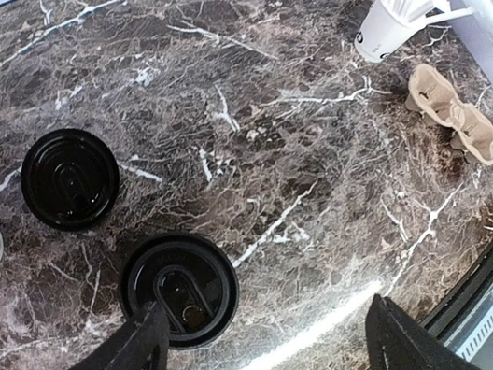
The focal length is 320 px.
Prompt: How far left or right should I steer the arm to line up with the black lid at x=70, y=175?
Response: left 17.2 cm

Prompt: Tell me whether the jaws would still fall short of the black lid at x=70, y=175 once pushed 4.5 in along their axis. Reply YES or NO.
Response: YES

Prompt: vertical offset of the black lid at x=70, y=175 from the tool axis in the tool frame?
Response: down 3.6 cm

